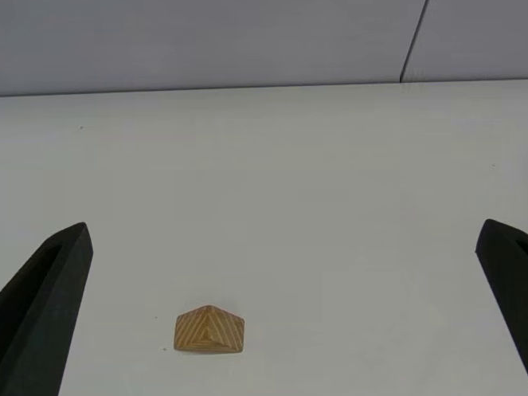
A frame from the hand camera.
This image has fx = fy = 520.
| the small tan wooden triangular wedge at (209, 330) measured length | 0.05 meters |
| the small tan wooden triangular wedge at (209, 330) measured width | 0.03 meters |
